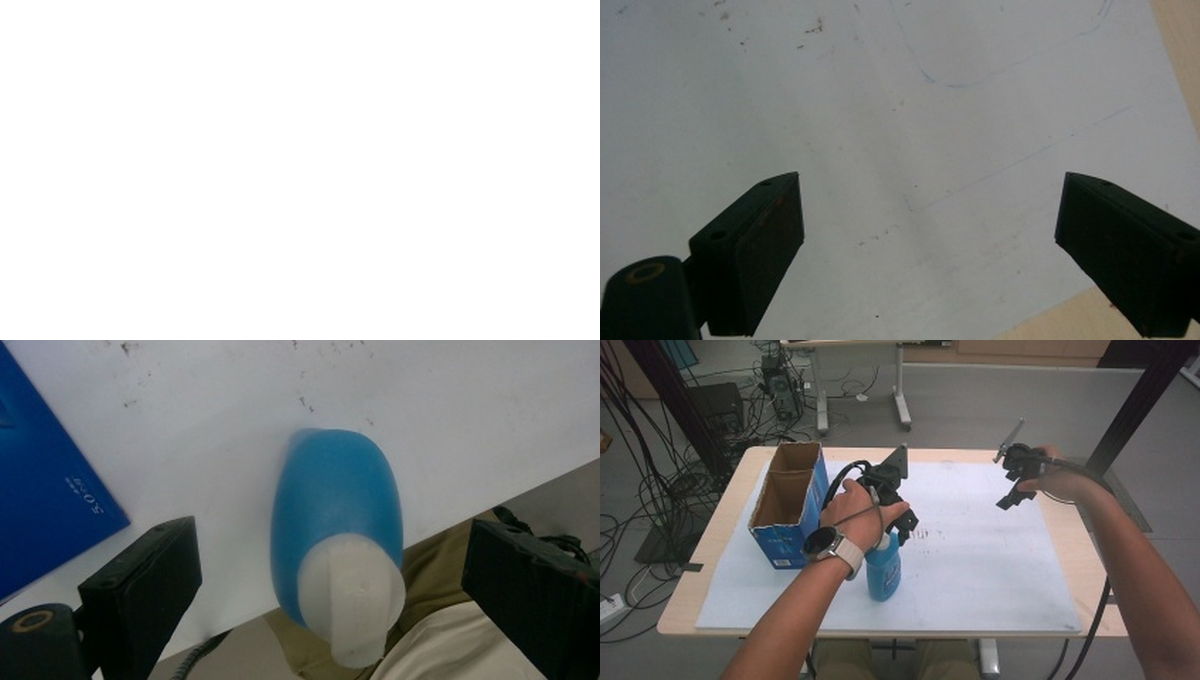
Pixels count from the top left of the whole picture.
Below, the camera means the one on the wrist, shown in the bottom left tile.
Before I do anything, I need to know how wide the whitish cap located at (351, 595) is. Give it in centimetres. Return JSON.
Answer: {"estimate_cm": 3.2}
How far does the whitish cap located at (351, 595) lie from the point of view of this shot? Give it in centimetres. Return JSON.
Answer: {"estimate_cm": 8.4}
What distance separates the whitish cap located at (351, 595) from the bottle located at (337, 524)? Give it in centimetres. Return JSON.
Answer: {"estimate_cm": 2.7}
